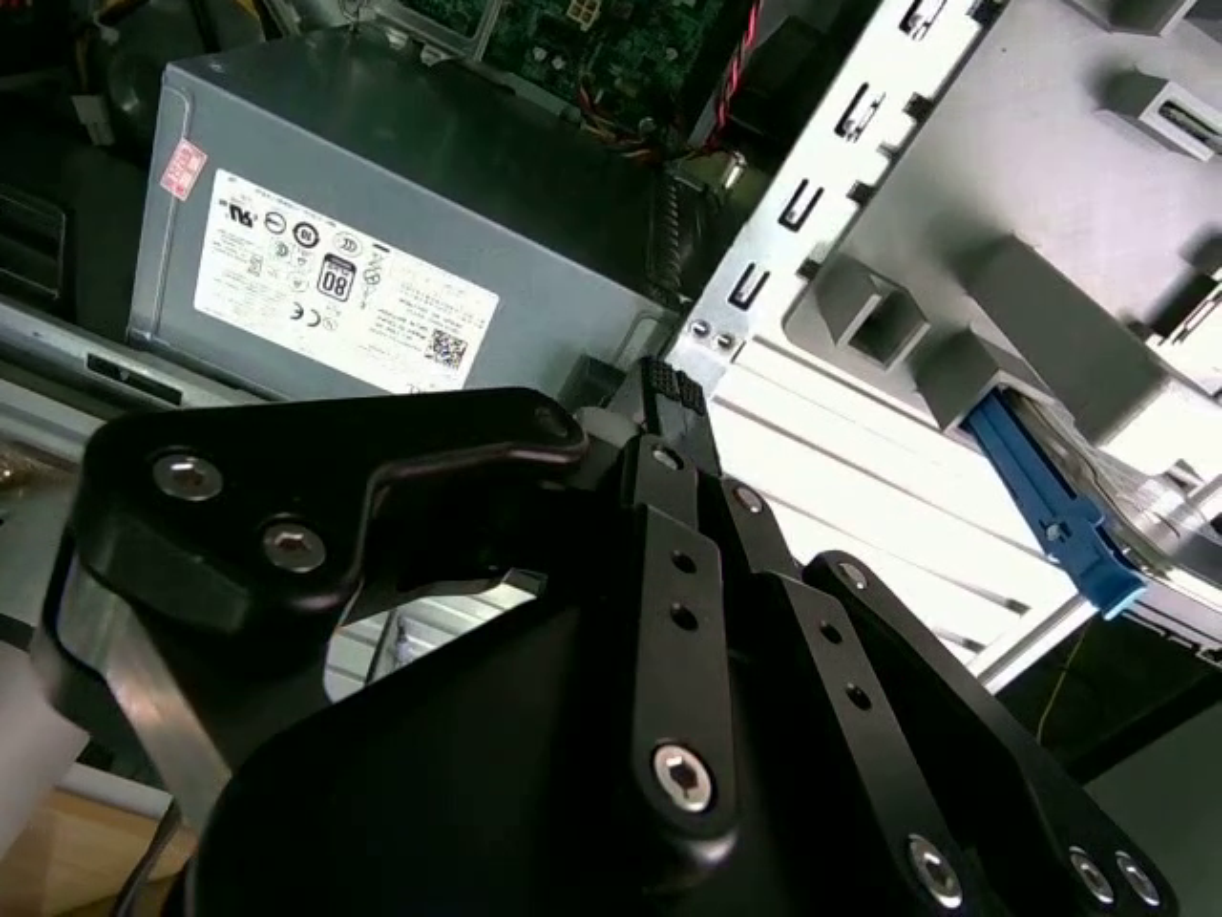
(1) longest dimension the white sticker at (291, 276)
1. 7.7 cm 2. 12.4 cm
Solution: 1
